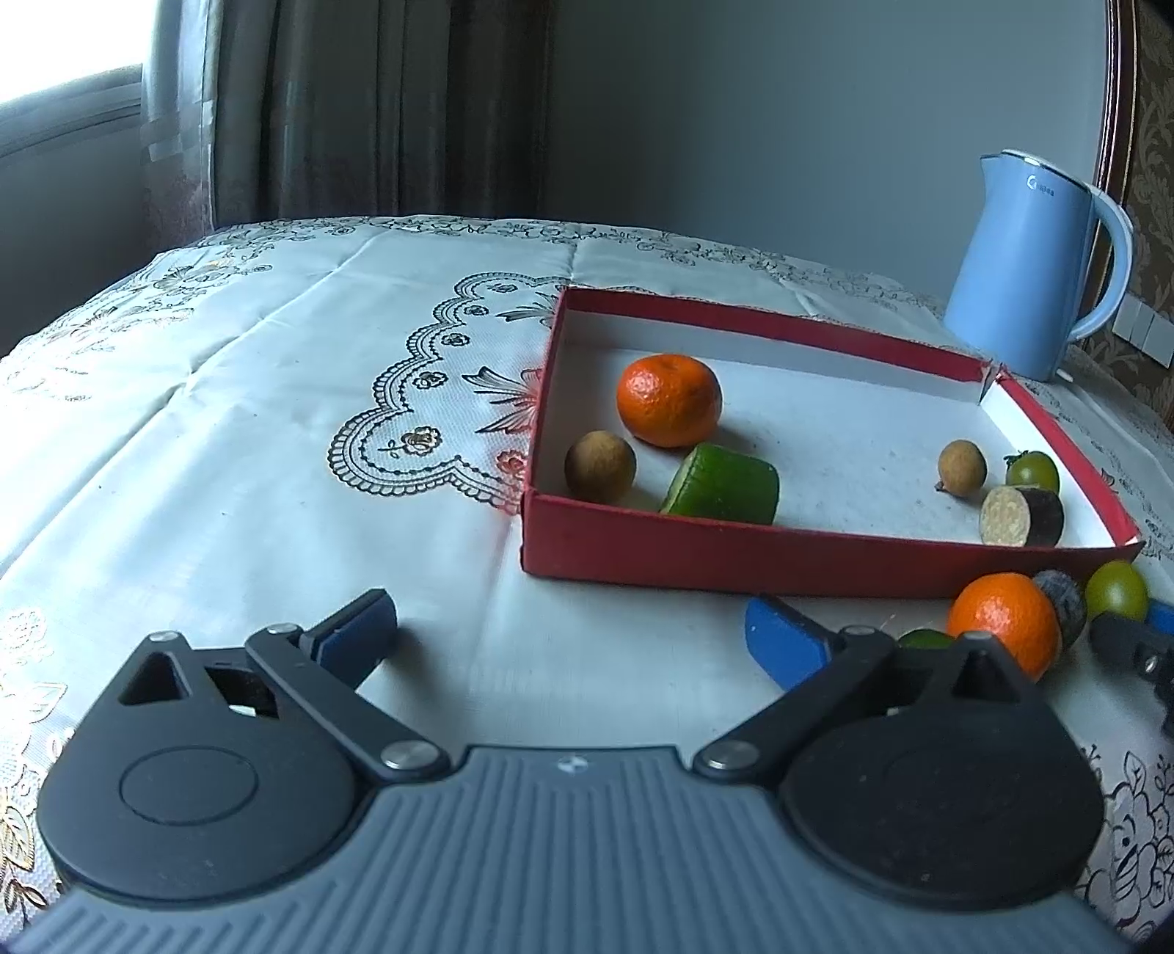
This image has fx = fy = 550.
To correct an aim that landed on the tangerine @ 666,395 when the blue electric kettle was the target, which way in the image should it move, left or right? Right.
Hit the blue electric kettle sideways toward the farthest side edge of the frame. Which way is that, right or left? Left.
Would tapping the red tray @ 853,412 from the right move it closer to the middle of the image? Yes.
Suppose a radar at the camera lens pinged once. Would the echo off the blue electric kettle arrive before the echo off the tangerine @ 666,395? No.
